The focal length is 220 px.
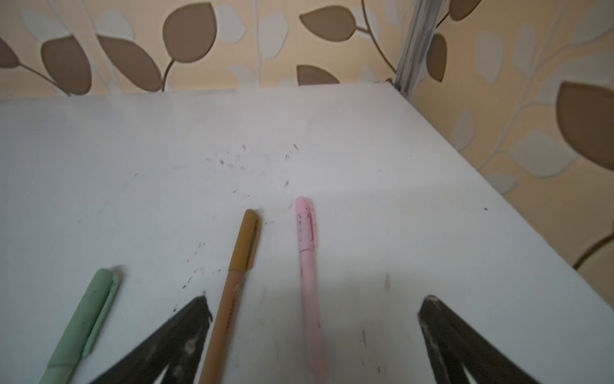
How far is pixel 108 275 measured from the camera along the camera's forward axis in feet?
0.563

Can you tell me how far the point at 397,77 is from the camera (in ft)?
1.493

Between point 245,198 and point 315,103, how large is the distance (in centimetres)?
25.3

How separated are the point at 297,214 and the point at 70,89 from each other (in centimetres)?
51.3

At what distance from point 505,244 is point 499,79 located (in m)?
0.192

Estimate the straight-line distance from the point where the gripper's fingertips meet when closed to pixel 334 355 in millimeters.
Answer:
79

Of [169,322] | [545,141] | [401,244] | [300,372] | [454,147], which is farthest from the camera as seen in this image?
[454,147]

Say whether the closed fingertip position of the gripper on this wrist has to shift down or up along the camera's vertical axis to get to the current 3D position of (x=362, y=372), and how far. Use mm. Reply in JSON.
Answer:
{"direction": "down", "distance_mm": 63}

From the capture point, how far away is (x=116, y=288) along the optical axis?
0.171m

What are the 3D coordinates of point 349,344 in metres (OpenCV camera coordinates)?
(0.026, 0.103, 0.152)

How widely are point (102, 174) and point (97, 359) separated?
0.206 m

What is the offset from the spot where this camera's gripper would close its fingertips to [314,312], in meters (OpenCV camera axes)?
(0.002, 0.038, 0.068)

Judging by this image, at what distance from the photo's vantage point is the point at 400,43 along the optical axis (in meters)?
0.447

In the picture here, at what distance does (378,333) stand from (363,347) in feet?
0.049

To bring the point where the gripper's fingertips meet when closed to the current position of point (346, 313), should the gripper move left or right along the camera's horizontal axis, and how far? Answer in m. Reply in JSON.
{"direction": "right", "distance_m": 0.026}

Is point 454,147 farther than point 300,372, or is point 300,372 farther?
point 454,147

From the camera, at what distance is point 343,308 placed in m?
0.168

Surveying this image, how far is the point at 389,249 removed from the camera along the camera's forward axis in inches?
8.00

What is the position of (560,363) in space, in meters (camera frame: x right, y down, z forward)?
(0.171, 0.113, 0.148)

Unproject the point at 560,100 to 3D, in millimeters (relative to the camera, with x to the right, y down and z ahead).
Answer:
(249, -81, 214)

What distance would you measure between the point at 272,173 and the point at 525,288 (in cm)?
26.8

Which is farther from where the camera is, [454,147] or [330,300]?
[454,147]

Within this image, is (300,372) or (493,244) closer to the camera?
(300,372)

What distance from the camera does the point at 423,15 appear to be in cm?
37.6

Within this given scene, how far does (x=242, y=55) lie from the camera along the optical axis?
415mm

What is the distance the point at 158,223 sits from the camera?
0.217 m

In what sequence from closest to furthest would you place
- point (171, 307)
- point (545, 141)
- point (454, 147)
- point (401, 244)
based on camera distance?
point (171, 307)
point (401, 244)
point (545, 141)
point (454, 147)
